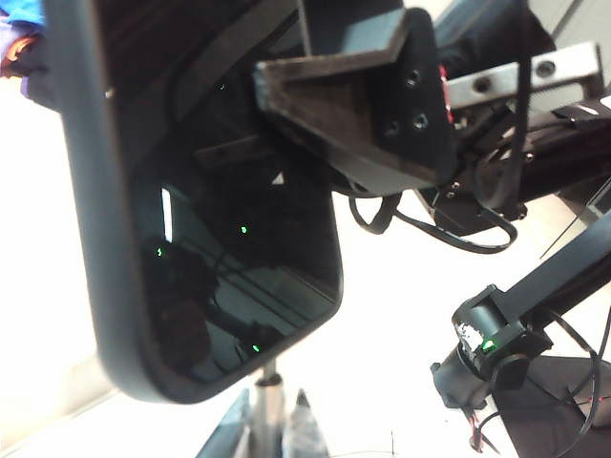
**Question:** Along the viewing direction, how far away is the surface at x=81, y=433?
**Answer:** Approximately 0.348 metres

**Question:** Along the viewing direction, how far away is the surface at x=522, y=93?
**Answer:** Approximately 0.148 metres

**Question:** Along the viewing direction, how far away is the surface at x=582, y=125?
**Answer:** Approximately 0.281 metres

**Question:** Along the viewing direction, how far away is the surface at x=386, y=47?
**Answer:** Approximately 0.138 metres

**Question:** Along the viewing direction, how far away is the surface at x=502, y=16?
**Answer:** Approximately 0.203 metres

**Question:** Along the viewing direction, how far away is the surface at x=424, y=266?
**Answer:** Approximately 0.736 metres

